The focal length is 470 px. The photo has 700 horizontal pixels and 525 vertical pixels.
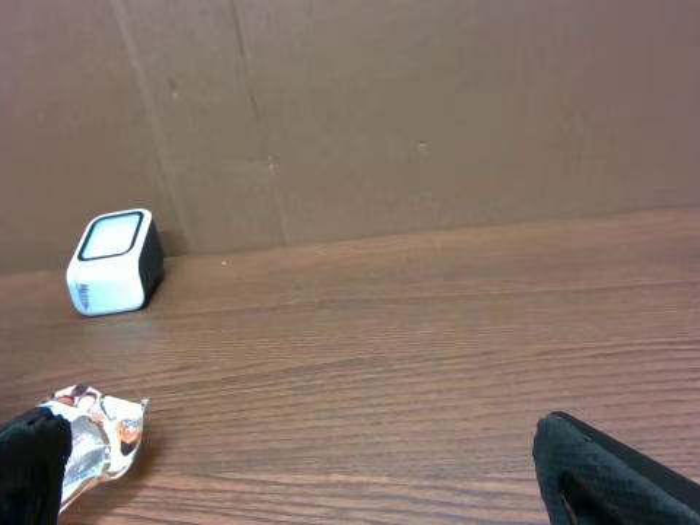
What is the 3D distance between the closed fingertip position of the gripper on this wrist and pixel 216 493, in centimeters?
24.9

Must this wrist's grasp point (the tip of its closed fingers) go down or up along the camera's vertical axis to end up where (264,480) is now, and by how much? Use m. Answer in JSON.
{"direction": "down", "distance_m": 0.108}

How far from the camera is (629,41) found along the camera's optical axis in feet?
1.654

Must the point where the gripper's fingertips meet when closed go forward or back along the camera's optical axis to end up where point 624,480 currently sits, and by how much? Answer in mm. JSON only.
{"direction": "back", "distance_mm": 22}

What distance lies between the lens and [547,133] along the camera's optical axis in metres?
0.554

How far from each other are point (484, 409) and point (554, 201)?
342 mm

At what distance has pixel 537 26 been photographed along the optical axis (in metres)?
0.504

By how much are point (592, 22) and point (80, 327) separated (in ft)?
2.111

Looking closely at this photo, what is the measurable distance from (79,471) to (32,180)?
0.520 meters

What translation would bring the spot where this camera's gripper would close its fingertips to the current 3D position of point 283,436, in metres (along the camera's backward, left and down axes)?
(-0.243, 0.040, 0.091)

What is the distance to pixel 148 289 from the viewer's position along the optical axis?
21.69 inches

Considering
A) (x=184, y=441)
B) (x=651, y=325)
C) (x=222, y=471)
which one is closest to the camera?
(x=222, y=471)

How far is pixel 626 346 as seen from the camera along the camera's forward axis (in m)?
0.378

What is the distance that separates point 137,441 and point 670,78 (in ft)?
2.003

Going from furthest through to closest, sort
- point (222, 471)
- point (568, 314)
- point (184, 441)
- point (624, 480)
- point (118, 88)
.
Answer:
point (118, 88) → point (568, 314) → point (184, 441) → point (222, 471) → point (624, 480)

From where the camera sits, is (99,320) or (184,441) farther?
(99,320)

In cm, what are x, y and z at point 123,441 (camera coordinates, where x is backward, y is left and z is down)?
(-32.0, 16.0, 12.6)

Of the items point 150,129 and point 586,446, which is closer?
point 586,446

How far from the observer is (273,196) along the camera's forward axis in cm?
62.3

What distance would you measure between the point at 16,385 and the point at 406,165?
485 millimetres

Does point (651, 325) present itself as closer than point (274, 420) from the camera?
No

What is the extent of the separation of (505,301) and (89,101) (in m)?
0.558

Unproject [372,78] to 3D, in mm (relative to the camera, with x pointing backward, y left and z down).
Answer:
(-542, -25, -211)

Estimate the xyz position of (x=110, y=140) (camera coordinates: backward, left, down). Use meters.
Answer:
(-0.609, 0.323, -0.164)

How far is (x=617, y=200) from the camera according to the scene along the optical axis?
582 millimetres

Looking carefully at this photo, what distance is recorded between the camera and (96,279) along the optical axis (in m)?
0.519

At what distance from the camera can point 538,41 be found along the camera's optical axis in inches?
20.11
